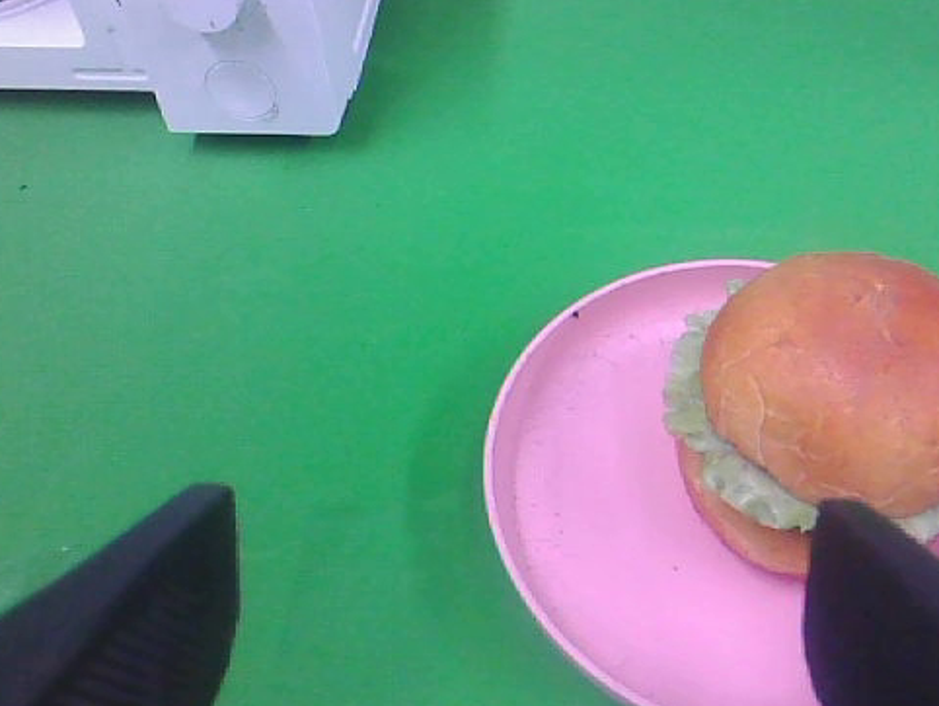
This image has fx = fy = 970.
With 3in more along my pointing direction, would I still be short of the burger seen at 844,410? (Y/N)

Y.

What's the forward offset of the plate seen at 591,519 from the fingertips along the tool axis? (Unit: inches)

8.8in.

I'm aiming for the plate seen at 591,519: left or right from here?

Right.

